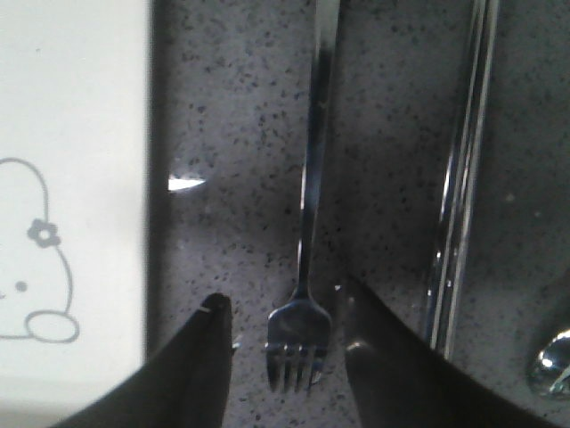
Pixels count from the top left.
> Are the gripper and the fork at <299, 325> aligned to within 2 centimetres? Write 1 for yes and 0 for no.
0
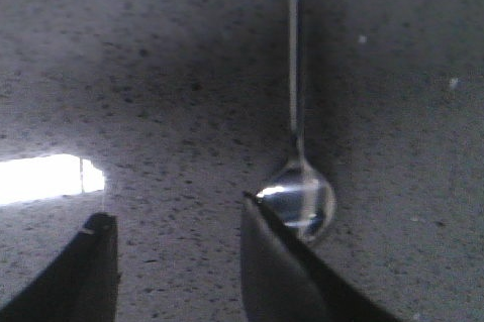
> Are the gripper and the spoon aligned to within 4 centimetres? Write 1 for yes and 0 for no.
0
